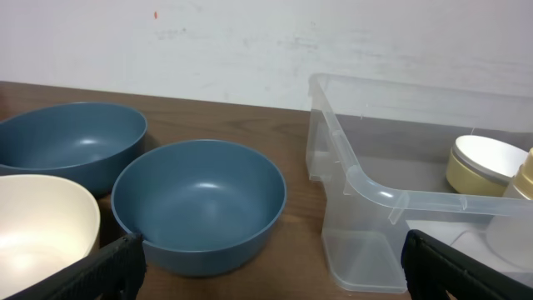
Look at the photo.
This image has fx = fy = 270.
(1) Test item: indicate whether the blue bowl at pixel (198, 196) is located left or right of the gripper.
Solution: From what I can see, left.
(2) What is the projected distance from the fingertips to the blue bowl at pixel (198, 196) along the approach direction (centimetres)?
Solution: About 21.1 centimetres.
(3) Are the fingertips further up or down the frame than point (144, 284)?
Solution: In the frame, the fingertips appear further up.
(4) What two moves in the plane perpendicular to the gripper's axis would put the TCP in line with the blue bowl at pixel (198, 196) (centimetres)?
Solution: Go 8.9 centimetres left and 13.0 centimetres down.
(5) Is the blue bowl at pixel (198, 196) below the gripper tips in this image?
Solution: No.
